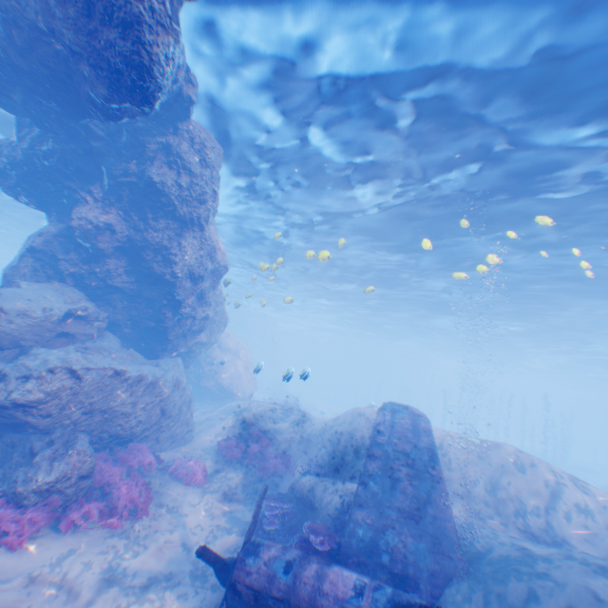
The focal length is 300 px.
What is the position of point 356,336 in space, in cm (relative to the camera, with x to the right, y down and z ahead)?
(999, 621, 5759)

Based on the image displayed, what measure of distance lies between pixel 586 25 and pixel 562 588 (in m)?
11.2

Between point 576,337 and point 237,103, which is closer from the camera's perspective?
point 237,103

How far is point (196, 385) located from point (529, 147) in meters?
21.7

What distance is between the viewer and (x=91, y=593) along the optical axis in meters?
5.87

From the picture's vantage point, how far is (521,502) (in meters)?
9.01

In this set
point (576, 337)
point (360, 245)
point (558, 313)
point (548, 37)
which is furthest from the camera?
point (576, 337)

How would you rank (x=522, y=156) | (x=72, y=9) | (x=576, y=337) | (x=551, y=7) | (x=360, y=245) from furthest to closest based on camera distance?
1. (x=576, y=337)
2. (x=360, y=245)
3. (x=522, y=156)
4. (x=551, y=7)
5. (x=72, y=9)

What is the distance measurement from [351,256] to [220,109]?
1275cm

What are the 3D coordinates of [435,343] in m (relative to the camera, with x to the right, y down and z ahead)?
(20.32, 6.09, 46.94)

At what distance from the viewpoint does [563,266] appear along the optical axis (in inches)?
651

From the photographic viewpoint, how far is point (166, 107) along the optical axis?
31.8 ft

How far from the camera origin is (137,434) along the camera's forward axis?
10.6 m

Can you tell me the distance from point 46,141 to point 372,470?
1430cm

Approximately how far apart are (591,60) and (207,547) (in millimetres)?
13464

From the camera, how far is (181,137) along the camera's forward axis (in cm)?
1077

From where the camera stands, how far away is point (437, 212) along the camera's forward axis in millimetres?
14195

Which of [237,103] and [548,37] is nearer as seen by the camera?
[548,37]

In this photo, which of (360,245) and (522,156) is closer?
(522,156)

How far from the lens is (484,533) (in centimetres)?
754

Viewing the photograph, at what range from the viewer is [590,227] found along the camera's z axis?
42.5ft

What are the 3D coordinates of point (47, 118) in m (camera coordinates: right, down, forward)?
(-7.50, -5.44, 8.91)

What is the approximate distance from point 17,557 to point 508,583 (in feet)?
31.3
